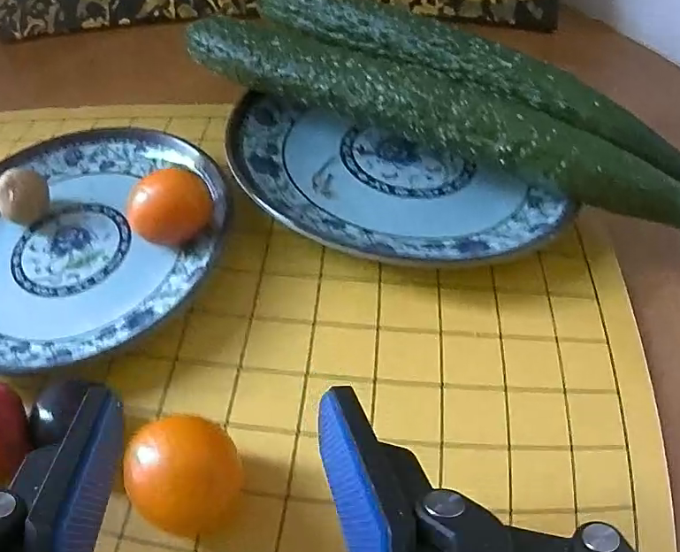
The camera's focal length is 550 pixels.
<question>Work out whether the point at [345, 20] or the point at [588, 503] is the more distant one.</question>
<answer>The point at [345, 20].</answer>
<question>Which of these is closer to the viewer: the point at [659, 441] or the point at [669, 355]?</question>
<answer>The point at [659, 441].</answer>
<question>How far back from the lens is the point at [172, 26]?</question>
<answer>389 mm.</answer>
